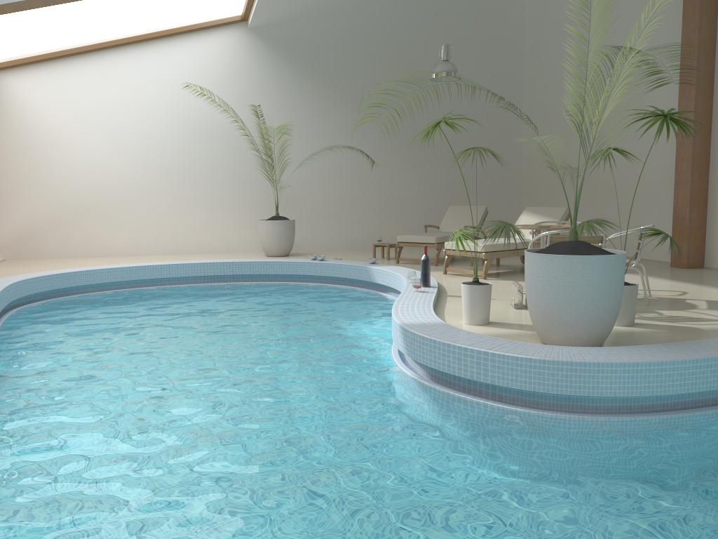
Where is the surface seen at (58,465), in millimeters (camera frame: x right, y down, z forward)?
(-1465, 956, 3032)

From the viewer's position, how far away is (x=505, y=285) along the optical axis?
7.13 m

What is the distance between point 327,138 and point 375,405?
29.2 ft

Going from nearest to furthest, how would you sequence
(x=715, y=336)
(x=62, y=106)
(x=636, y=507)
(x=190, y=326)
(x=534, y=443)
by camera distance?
(x=636, y=507) < (x=534, y=443) < (x=715, y=336) < (x=190, y=326) < (x=62, y=106)

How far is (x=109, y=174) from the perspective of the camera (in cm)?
1111

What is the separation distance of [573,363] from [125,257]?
924 centimetres

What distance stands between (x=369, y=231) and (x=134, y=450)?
9.53m

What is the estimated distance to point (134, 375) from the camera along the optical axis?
15.0ft

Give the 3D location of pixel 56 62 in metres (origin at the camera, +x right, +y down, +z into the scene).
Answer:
(-5.20, -3.55, 10.70)

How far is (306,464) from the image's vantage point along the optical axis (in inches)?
119

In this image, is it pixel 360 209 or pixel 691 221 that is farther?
pixel 360 209

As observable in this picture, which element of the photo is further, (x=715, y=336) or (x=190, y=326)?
(x=190, y=326)

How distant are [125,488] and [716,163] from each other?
8.44 m

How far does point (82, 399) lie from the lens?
403cm

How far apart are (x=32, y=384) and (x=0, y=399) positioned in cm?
34

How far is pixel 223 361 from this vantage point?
4.95 metres

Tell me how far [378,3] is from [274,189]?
4.29 metres

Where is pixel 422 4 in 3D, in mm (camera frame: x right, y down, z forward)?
(1252, -5222, 12267)

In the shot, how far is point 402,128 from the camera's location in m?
12.4

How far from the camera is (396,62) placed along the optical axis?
482 inches

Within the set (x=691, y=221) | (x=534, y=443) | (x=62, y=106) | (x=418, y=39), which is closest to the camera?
(x=534, y=443)

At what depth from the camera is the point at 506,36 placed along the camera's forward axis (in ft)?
42.0

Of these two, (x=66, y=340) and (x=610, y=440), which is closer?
(x=610, y=440)
